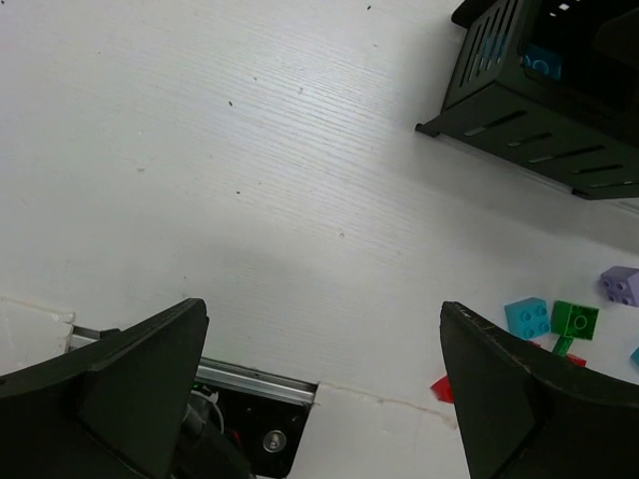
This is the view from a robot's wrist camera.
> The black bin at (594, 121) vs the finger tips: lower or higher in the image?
higher
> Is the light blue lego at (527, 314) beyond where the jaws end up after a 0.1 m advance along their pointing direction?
yes
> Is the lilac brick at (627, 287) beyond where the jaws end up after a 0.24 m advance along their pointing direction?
no
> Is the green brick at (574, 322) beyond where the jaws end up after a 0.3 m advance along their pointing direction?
no
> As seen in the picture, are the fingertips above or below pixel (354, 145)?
below
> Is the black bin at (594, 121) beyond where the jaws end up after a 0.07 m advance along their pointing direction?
yes
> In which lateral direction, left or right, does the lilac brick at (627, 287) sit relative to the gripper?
right
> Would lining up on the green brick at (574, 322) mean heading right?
yes
